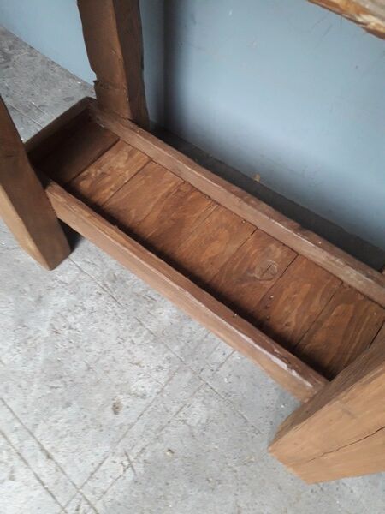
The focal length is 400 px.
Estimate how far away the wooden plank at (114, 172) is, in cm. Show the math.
Edges: (84, 199), (138, 150)
Real size ≈ 20.0 cm
Apparent size = √((138 - 84)² + (199 - 150)²) = 73 px
Distance from the camera = focal length × real size / apparent size = 400 × 20.0 / 73 = 109.6 cm
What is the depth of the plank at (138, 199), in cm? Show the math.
Edges: (117, 220), (167, 171)
Real size ≈ 18.6 cm
Apparent size = √((167 - 117)² + (220 - 171)²) = 70 px
Distance from the camera = focal length × real size / apparent size = 400 × 18.6 / 70 = 106.3 cm
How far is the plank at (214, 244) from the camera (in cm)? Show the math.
Edges: (236, 216), (187, 272)
Real size ≈ 18.4 cm
Apparent size = √((236 - 187)² + (272 - 216)²) = 74 px
Distance from the camera = focal length × real size / apparent size = 400 × 18.4 / 74 = 99.5 cm
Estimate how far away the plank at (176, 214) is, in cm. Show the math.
Edges: (200, 192), (150, 244)
Real size ≈ 18.5 cm
Apparent size = √((200 - 150)² + (244 - 192)²) = 72 px
Distance from the camera = focal length × real size / apparent size = 400 × 18.5 / 72 = 102.8 cm
